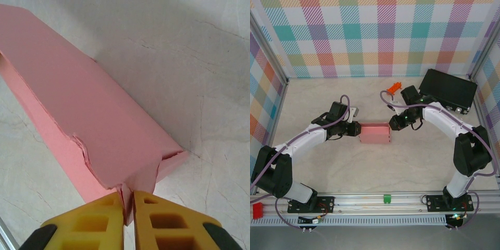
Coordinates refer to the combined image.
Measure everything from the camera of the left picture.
Operator: Is the box located at 81,115 less than 0.03 m from the gripper's fingertips? (yes/no)
Robot: no
